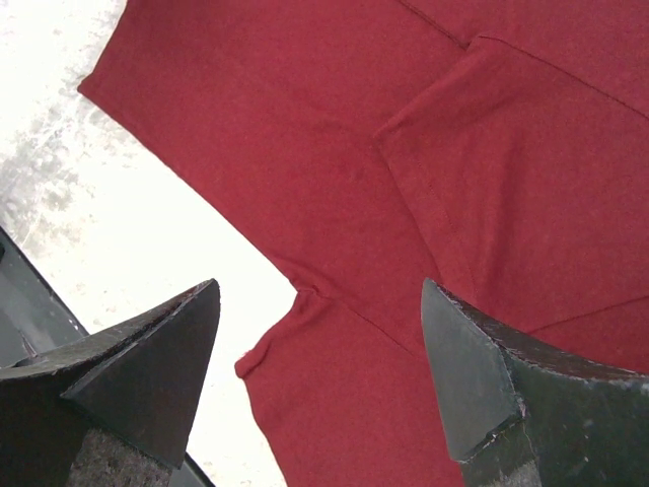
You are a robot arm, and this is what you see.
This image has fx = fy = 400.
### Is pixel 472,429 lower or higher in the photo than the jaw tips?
lower

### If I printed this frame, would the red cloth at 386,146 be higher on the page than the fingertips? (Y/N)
Y

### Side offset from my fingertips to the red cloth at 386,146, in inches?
2 in right

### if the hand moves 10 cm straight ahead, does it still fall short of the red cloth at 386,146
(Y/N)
Y

